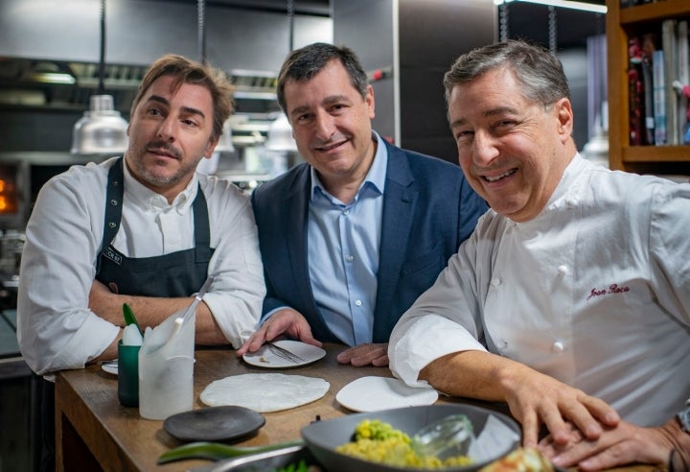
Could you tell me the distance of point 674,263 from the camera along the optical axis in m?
1.42

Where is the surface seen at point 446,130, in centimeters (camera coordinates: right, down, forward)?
(64, -67, 449)

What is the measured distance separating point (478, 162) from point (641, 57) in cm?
126

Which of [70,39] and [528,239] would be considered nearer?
[528,239]

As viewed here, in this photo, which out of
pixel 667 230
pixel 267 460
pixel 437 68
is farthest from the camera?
pixel 437 68

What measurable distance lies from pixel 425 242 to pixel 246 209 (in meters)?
0.64

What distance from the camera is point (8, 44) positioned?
5504mm

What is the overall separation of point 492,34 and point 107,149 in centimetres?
253

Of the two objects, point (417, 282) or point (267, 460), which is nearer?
point (267, 460)

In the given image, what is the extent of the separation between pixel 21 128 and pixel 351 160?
4863 mm

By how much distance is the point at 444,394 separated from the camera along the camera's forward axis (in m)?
1.60

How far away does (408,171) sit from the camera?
245 cm

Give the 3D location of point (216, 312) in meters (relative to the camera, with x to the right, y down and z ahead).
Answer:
(-0.39, 0.23, 2.12)

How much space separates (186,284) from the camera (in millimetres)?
2260

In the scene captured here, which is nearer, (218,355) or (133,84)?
(218,355)

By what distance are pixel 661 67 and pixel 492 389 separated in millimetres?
1542

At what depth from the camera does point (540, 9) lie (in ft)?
23.2

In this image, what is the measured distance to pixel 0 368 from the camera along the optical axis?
296 centimetres

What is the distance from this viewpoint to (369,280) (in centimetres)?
237

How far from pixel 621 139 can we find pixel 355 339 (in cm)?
121

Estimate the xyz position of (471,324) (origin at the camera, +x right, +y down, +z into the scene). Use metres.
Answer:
(0.33, 0.23, 1.83)

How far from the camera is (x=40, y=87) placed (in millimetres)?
6082

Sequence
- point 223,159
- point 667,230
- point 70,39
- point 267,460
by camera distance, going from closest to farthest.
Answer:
point 267,460, point 667,230, point 70,39, point 223,159
